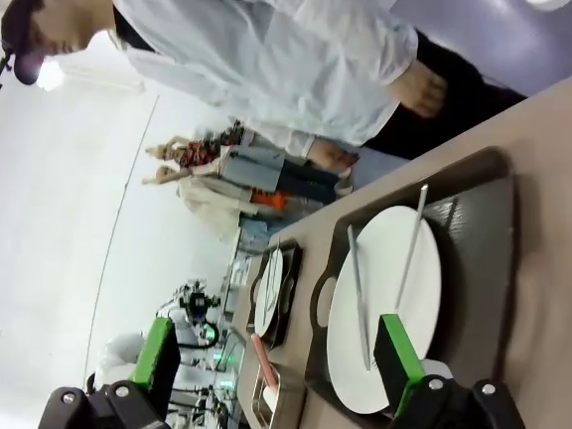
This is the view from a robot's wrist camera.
The image puts point (56, 419) at a depth of 7 centimeters.
The estimated depth of point (115, 102) from the camera is 492 centimeters.
The depth of point (465, 48) minus the depth of point (406, 356) comes out to 168 centimeters.
The distance between the lens and point (505, 209) is 28 centimeters.
